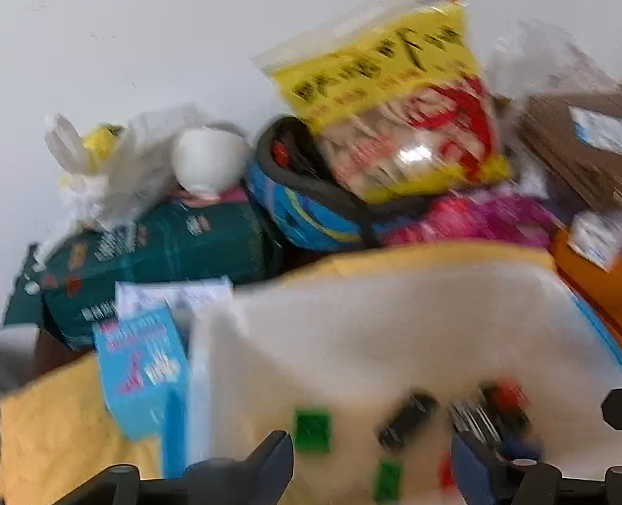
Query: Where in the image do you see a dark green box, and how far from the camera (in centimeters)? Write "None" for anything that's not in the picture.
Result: (156, 250), 47.2 centimetres
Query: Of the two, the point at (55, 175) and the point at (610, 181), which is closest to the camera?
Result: The point at (610, 181)
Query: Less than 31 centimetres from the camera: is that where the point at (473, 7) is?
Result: No
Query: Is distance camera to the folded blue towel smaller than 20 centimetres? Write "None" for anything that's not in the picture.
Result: None
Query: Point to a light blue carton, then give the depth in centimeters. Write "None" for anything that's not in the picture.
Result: (141, 370), 36.0 centimetres
